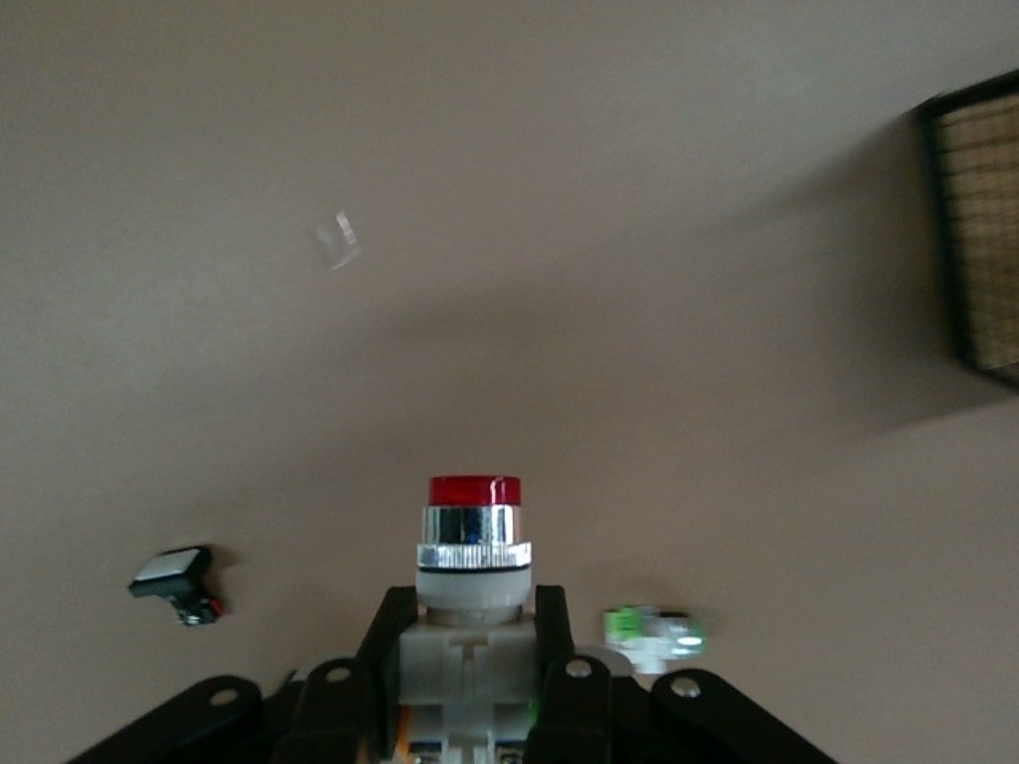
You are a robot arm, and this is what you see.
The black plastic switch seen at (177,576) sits 44.5 centimeters from the camera.
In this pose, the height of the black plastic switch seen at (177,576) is 3.4 centimeters.
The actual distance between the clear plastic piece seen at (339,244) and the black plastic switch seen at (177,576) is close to 27.0 centimeters.
